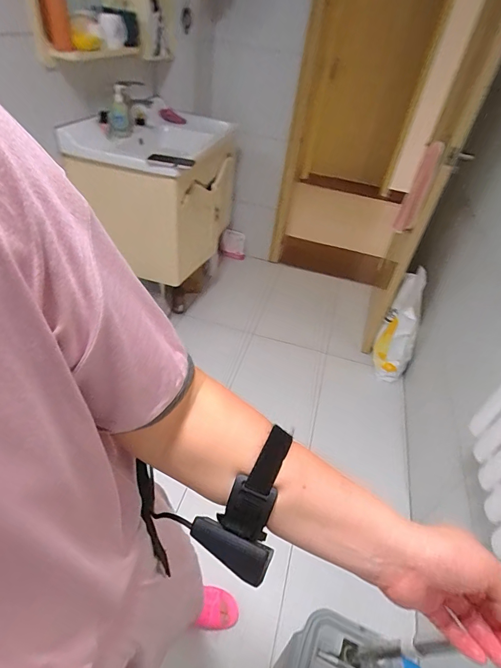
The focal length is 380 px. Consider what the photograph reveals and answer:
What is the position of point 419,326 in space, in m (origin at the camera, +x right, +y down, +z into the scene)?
(0.744, -0.035, 1.660)

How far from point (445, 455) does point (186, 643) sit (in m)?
1.322

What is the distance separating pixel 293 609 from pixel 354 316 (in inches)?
55.79

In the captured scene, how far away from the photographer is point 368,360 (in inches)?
76.73

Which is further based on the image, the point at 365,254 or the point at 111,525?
the point at 365,254

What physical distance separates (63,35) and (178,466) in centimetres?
133.0

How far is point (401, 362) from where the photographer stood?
1.694m

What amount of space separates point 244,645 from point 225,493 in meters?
0.986

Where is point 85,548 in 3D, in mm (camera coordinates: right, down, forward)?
(-113, 148, 259)

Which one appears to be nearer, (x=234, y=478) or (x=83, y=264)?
(x=83, y=264)

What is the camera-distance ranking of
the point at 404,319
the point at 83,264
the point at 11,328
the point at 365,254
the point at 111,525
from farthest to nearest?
the point at 365,254
the point at 404,319
the point at 111,525
the point at 83,264
the point at 11,328

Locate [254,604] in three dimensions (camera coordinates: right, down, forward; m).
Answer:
(0.011, 0.753, 1.049)

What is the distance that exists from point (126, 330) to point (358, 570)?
0.843 ft

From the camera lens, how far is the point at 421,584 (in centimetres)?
28.4

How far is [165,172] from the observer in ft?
4.214

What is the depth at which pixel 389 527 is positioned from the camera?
0.974ft

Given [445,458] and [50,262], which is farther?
[445,458]

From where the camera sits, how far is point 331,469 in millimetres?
321

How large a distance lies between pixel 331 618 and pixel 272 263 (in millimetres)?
1881

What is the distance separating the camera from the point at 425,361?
1.706 m

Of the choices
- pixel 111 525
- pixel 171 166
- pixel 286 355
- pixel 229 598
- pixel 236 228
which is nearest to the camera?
pixel 111 525

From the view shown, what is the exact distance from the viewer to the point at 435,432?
1.750 meters

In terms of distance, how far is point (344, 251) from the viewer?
8.729ft
